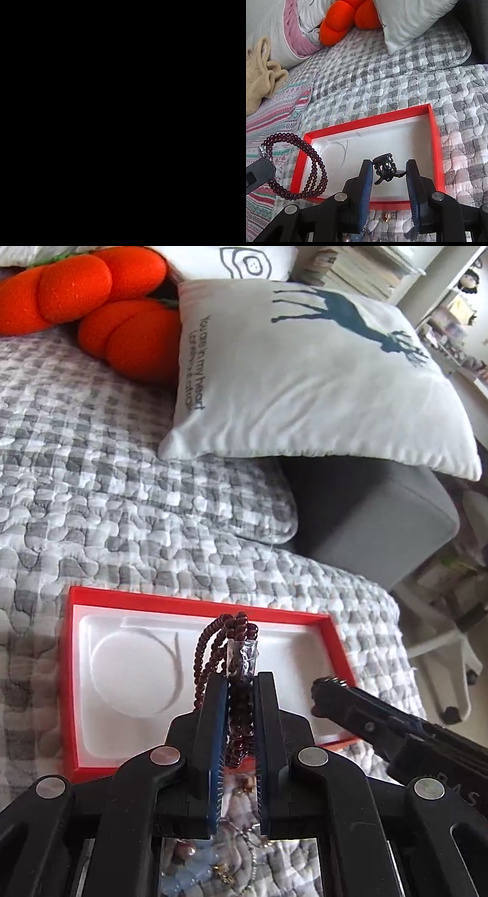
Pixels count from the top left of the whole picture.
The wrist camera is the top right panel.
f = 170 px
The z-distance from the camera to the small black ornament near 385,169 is 12 centimetres.
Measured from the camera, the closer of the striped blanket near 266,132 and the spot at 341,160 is the spot at 341,160.
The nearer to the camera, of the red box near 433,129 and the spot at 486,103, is the red box near 433,129.
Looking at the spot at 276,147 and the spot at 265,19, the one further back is the spot at 265,19.
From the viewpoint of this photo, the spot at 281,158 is 40 centimetres away.
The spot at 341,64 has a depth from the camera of 48 centimetres.
